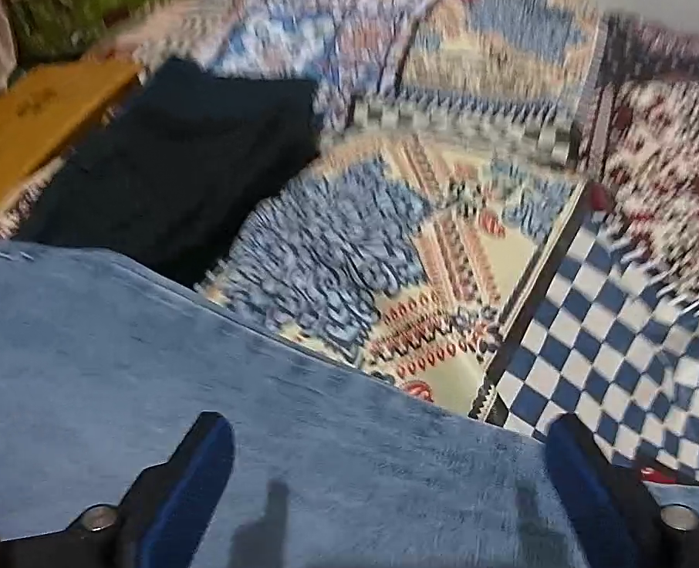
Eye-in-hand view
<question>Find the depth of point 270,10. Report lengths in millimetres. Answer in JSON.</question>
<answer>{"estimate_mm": 495}</answer>
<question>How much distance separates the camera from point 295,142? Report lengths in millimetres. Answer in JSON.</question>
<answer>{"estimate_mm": 334}</answer>
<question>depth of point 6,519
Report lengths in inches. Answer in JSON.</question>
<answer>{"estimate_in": 4.8}</answer>
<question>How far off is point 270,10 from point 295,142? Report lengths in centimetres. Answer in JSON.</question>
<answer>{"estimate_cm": 28.1}</answer>
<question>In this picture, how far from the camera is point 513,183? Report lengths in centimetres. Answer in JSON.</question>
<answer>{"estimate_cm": 24.6}</answer>
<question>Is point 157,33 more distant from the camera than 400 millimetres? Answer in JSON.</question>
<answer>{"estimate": true}</answer>
